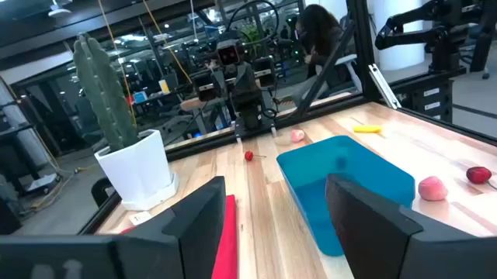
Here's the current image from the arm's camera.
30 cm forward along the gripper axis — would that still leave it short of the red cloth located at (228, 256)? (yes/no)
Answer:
no
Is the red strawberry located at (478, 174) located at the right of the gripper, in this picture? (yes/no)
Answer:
yes
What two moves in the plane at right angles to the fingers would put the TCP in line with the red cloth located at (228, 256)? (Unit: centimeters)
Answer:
4.1 cm left; 20.6 cm down
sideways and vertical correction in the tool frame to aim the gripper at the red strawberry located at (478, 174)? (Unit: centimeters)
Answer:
29.5 cm right; 10.0 cm down
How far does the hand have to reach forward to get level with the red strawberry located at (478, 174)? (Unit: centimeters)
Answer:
20.4 cm
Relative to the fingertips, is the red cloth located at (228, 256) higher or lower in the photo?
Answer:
lower
